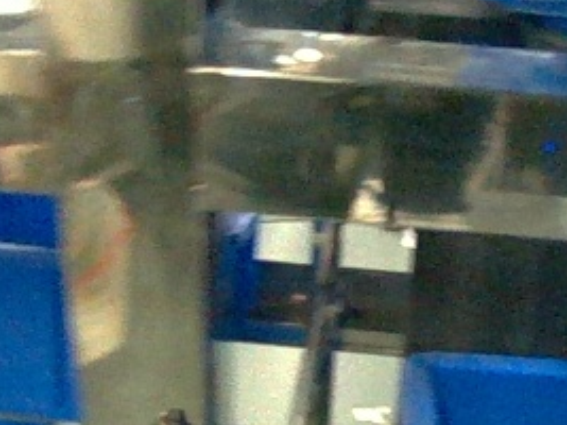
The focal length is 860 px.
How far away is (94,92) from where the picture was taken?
0.206 m

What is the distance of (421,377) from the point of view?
19.43 inches

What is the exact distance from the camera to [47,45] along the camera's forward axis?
0.204m

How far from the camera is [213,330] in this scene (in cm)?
23.7

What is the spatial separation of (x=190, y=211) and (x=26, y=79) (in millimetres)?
48

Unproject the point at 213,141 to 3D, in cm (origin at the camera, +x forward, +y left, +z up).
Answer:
(20.7, 1.6, 1.7)

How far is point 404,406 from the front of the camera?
1.554 feet

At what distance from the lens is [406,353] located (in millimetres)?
526

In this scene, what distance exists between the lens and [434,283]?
51.2 cm

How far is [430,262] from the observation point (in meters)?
0.507

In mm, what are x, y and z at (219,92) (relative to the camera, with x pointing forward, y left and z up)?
(202, 14, 28)

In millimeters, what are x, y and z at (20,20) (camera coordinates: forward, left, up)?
(232, 68, 50)

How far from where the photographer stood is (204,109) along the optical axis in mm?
204
